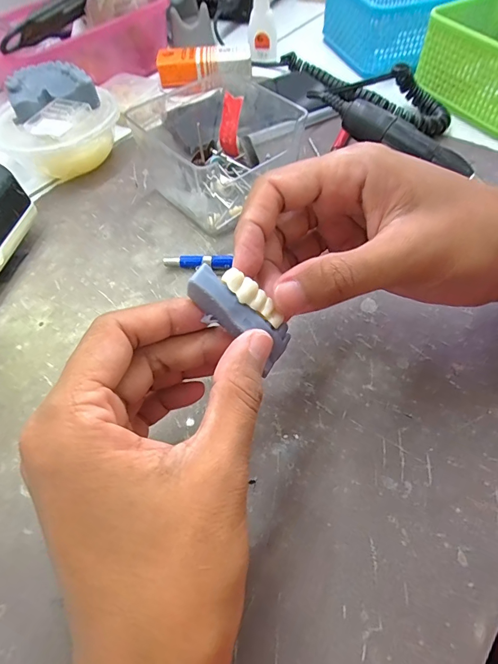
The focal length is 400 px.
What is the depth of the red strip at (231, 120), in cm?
31.7
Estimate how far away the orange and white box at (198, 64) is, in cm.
42.5
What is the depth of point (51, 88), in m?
0.32
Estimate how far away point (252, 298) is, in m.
0.16
